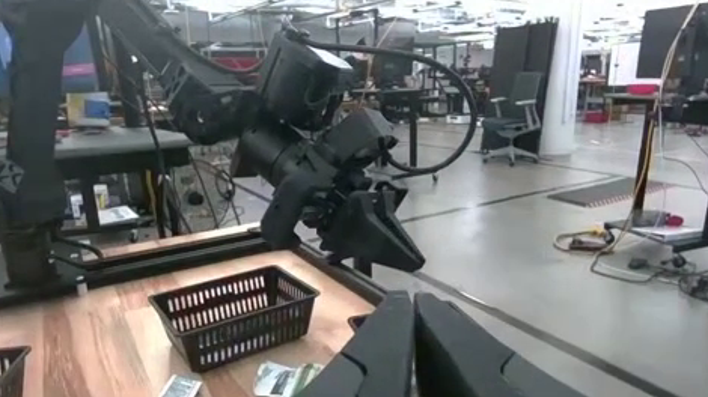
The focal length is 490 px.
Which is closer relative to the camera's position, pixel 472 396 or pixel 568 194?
pixel 472 396

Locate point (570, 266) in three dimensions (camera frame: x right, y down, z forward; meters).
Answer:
(1.201, 0.381, 2.611)

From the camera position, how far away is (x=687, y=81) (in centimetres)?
238.7

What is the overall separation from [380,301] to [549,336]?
5.304ft

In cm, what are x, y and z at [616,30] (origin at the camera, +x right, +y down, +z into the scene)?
(243.3, -154.9, 445.5)

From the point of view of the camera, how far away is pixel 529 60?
184.08 inches

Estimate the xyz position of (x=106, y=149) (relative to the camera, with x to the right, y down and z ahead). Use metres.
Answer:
(-0.602, -0.117, 1.201)

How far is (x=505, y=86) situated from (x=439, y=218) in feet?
6.556

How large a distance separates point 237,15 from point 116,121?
3.484 m

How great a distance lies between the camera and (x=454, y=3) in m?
4.905

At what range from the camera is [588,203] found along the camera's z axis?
3.646 meters

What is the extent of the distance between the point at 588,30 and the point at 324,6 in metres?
2.518

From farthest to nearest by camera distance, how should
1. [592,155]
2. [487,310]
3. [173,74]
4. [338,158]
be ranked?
[592,155] > [487,310] > [173,74] > [338,158]

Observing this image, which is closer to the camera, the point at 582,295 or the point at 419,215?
the point at 582,295

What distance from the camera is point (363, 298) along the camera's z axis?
625mm

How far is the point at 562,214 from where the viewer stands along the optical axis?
138.97 inches

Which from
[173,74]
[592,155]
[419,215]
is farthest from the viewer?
[592,155]

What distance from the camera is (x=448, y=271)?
2.596 m

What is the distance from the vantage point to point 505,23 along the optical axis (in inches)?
192.81

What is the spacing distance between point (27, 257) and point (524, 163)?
17.012ft

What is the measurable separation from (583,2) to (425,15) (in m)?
1.454

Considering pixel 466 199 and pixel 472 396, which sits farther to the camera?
pixel 466 199

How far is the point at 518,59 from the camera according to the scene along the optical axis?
186.58 inches
